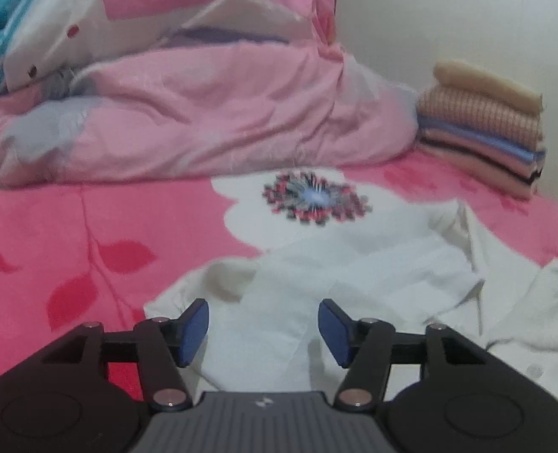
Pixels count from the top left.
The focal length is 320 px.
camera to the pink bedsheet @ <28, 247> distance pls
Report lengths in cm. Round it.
23
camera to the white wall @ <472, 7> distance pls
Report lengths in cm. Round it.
104
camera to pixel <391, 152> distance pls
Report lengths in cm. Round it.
53
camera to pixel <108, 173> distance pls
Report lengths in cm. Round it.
34
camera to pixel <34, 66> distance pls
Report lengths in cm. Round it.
34
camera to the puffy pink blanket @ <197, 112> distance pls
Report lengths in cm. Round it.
43
